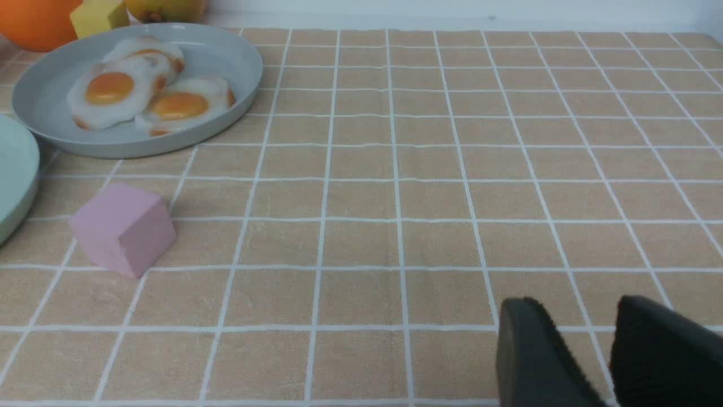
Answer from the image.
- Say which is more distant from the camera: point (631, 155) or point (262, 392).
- Point (631, 155) is the farther one.
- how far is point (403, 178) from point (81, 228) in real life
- Just about 7.6 in.
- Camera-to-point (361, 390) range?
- Depth: 9.4 in.
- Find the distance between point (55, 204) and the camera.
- That's 12.8 in.
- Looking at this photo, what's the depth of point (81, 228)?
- About 10.6 in from the camera.
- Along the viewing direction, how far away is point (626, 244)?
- Looks like 12.1 in.
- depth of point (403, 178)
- I'd estimate 13.8 in.
